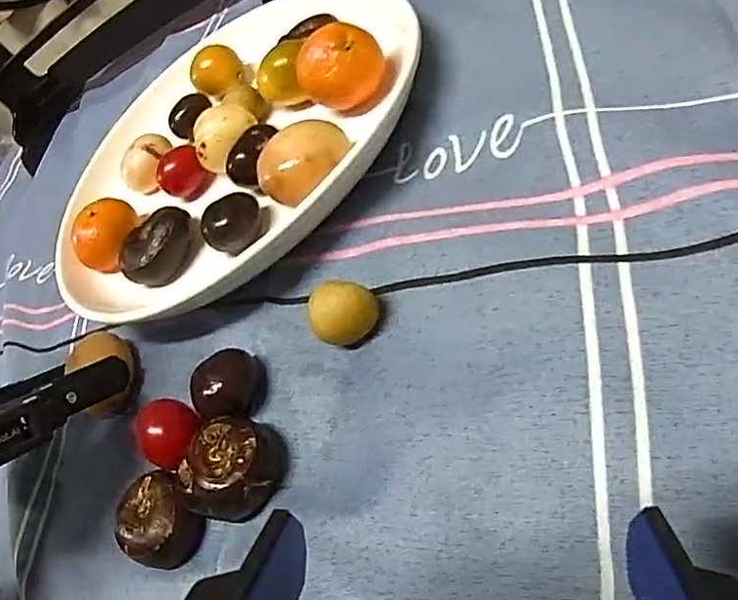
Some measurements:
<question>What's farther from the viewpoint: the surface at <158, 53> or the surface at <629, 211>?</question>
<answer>The surface at <158, 53>.</answer>
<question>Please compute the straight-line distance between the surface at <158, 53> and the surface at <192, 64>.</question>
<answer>20.4 centimetres.</answer>
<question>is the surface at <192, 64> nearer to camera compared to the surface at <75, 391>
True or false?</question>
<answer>False.</answer>
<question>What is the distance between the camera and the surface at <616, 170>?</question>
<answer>20.8 centimetres.</answer>
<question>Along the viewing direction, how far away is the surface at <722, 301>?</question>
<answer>16.3 centimetres.</answer>
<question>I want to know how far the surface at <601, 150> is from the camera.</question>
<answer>21.7 centimetres.</answer>
